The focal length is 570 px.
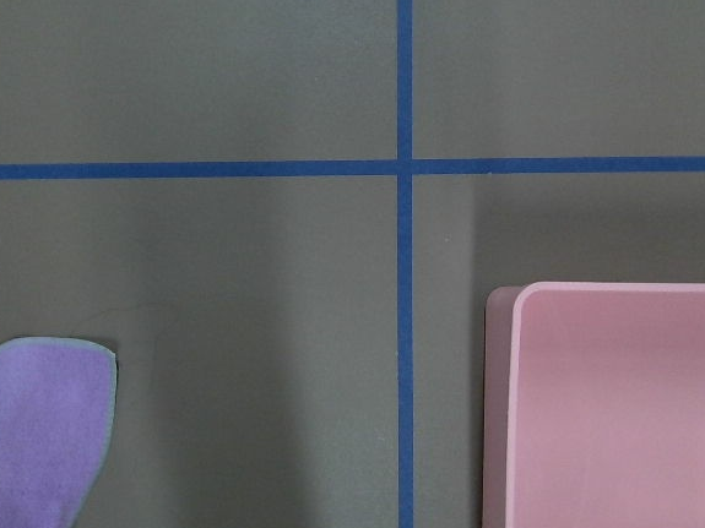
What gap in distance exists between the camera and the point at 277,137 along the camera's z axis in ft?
1.25

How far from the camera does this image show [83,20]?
14.95 inches

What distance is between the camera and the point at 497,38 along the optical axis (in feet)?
1.23

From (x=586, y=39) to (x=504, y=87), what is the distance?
0.205ft

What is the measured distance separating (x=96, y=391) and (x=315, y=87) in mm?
251

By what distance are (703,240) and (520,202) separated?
0.12m

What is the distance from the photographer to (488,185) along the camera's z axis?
14.89 inches

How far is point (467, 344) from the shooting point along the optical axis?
0.38 meters

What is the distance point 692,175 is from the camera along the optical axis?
1.233ft

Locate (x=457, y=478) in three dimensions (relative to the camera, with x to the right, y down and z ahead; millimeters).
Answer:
(71, 145, 382)

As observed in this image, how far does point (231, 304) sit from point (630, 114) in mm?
295

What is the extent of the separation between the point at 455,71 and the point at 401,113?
0.04m

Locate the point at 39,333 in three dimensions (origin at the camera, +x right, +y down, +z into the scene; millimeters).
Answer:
(-213, 48, 386)

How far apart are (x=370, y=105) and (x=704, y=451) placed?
32.2 cm

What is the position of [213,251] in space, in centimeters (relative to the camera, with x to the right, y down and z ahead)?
(-9.3, -0.8, 38.2)

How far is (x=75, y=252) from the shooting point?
0.38m

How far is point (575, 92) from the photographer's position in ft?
1.23

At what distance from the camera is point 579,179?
37.7 cm
